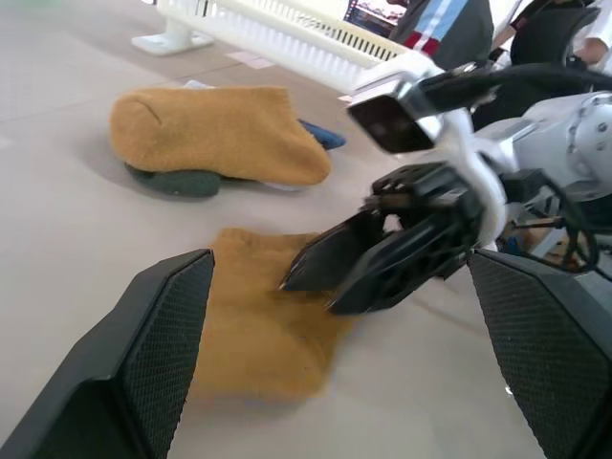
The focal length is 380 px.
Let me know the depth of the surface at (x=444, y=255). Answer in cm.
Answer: 19.3
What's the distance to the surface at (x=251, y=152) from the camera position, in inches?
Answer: 11.4
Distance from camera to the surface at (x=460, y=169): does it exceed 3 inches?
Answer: Yes
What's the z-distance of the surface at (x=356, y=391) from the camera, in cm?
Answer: 18.4
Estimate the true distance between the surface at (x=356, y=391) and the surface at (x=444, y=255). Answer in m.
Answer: 0.082
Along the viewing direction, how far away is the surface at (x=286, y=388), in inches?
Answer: 6.4
